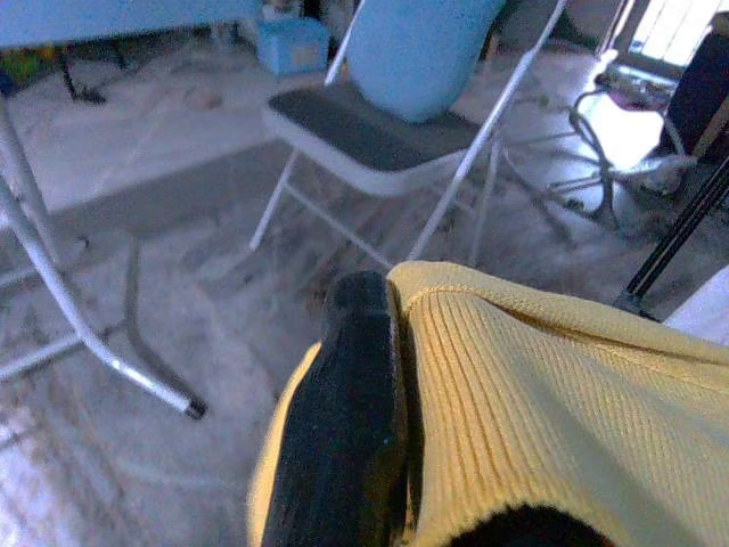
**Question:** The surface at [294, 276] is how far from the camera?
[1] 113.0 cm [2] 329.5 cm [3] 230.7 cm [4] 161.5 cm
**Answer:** [1]

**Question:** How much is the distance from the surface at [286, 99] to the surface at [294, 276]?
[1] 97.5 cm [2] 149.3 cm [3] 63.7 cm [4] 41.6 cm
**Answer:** [4]

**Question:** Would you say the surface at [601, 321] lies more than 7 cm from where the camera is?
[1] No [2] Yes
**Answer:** [2]

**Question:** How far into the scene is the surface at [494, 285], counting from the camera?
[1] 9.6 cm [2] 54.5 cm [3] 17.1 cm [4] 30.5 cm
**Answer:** [1]

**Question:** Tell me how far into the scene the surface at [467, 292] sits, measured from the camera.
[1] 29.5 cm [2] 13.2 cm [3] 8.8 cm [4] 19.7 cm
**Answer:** [3]

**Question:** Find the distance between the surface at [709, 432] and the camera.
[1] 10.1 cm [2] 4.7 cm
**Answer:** [1]

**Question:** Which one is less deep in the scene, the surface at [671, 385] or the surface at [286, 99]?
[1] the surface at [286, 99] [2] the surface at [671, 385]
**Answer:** [2]

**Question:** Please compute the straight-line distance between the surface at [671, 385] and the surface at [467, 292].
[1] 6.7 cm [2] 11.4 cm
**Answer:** [1]

